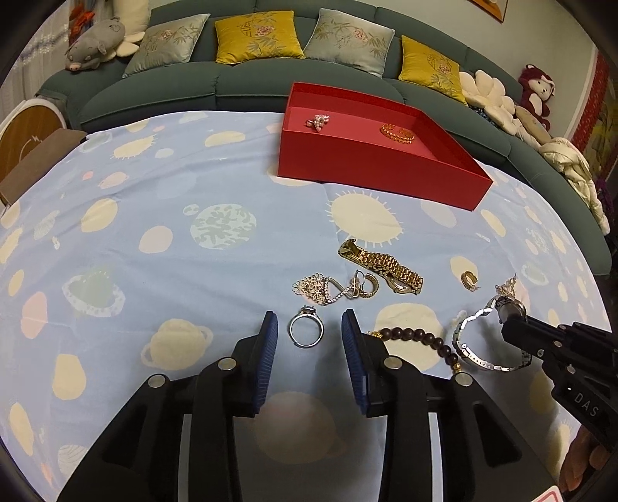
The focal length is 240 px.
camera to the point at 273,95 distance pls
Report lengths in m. 0.671
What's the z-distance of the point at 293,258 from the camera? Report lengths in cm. 16.3
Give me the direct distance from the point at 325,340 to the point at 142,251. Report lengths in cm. 14.4
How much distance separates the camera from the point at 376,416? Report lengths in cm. 6.5
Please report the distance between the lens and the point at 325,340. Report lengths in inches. 5.2
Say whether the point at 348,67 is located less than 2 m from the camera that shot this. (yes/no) Yes.
